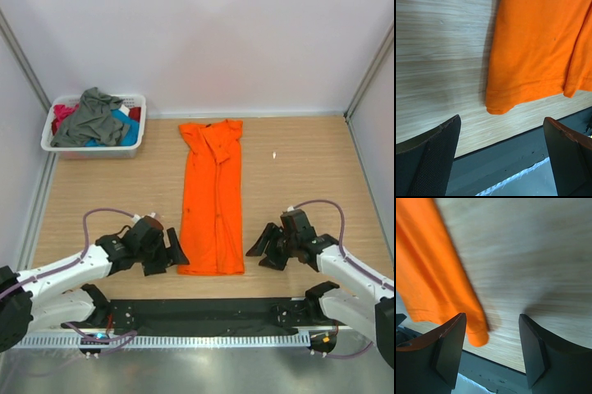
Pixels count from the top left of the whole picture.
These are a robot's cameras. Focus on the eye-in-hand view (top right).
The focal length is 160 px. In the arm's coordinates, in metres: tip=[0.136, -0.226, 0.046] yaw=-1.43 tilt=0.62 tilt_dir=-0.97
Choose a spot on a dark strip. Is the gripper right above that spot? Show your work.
Dark strip: pixel (510, 157)
Going straight down, the gripper lands at: (490, 105)
Gap right in the picture ≈ 0.038 m
Gap up in the picture ≈ -0.137 m
Picture right, in the arm's axes = (cos(yaw), sin(yaw)) = (cos(-1.43), sin(-1.43)) = (0.140, -0.990)
Picture up, in the arm's axes = (-sin(yaw), cos(yaw)) = (0.990, 0.140)
Move = gap right × picture right + gap up × picture up = 0.038 × (0.140, -0.990) + (-0.137) × (0.990, 0.140) = (-0.130, -0.057) m
Target = tip + move = (0.136, -0.226) + (-0.130, -0.057) = (0.006, -0.283) m
Length of the move = √((-0.130)² + (-0.057)²) = 0.142 m
Lined up (within 0.02 m)? 0.142 ≥ 0.02, so no
